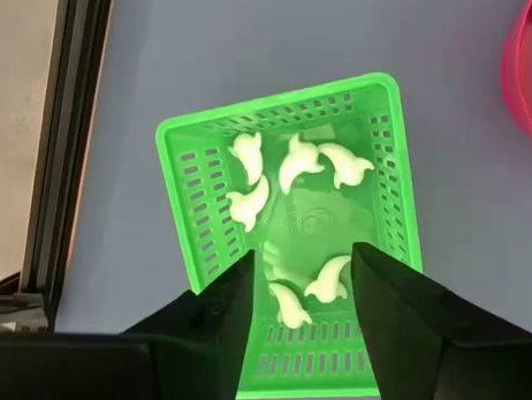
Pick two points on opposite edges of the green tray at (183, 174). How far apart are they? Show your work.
Actual size ≈ 11.5 cm
Edge pixels: (188, 277), (417, 225)
Apparent size = √((417 - 188)² + (277 - 225)²) = 235 px
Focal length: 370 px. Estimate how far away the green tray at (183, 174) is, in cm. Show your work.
Depth = focal length × actual size / apparent size = 370 × 11.5 / 235 = 18.1 cm
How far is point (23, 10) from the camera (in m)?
1.06
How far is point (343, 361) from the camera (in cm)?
20.3
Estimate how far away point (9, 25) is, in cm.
108.6
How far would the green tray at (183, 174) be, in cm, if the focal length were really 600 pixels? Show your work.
Depth = focal length × actual size / apparent size = 600 × 11.5 / 235 = 29.4 cm
